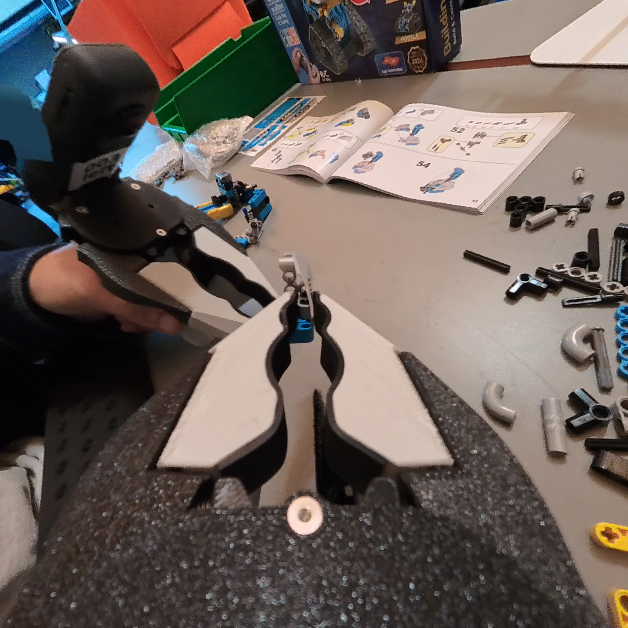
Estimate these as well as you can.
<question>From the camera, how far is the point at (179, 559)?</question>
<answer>I'd estimate 4.4 centimeters.</answer>
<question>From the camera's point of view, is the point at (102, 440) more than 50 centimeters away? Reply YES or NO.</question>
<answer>NO</answer>
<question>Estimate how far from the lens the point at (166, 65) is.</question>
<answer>Its depth is about 68.5 centimeters.</answer>
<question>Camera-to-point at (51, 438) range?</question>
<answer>About 24.5 centimeters from the camera.</answer>
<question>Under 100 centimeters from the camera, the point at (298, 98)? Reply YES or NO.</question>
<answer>YES</answer>
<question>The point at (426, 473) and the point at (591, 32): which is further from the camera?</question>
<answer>My answer is the point at (591, 32).</answer>
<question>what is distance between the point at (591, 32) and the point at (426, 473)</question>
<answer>roughly 46.7 centimeters</answer>
